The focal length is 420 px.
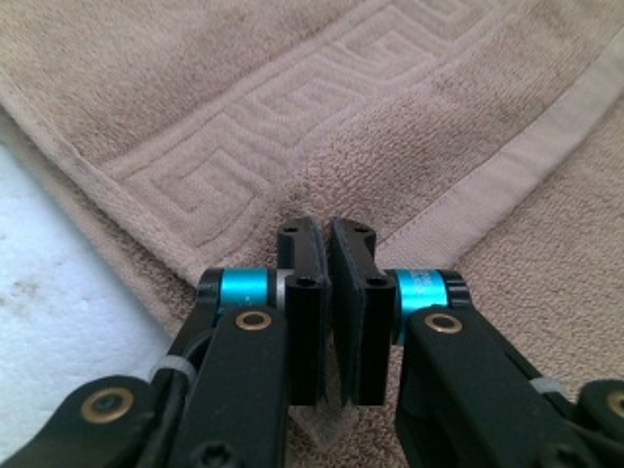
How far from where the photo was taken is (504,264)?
124mm

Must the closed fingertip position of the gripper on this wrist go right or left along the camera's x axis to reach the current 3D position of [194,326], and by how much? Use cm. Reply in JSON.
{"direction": "left", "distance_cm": 2.2}

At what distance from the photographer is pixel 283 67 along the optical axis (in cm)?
16.0

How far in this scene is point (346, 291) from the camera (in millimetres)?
84

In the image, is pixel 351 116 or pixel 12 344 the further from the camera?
pixel 351 116

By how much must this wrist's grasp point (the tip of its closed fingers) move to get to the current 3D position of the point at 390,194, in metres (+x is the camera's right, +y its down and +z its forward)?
(0.022, -0.019, 0.013)

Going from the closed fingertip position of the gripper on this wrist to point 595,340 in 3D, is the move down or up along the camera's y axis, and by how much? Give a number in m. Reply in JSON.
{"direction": "down", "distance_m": 0.019}

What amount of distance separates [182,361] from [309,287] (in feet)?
0.083

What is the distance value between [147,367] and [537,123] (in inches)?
6.46

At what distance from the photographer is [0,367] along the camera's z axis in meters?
0.098

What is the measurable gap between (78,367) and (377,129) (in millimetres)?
109

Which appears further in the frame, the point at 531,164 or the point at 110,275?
the point at 531,164

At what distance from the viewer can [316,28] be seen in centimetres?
17.2

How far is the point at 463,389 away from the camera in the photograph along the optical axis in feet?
0.191

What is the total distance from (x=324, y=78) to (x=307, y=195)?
0.067 m

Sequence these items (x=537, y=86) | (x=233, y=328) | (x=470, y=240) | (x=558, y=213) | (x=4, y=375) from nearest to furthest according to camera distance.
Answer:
(x=233, y=328) → (x=4, y=375) → (x=470, y=240) → (x=558, y=213) → (x=537, y=86)

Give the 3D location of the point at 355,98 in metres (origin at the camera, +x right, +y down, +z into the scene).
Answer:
(0.015, -0.049, 0.153)

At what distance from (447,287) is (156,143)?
91 mm

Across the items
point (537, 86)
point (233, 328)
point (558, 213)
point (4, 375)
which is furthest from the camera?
point (537, 86)

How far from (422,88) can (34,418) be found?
0.160 metres

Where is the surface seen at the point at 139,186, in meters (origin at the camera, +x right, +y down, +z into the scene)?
(-0.047, -0.013, 0.111)

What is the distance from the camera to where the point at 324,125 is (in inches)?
5.47

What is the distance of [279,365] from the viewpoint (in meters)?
0.060

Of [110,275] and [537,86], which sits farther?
[537,86]

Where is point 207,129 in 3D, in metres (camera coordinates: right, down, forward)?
(-0.033, -0.033, 0.132)

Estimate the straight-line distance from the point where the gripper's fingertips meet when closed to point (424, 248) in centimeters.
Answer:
3.0

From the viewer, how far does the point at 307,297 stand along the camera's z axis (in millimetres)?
77
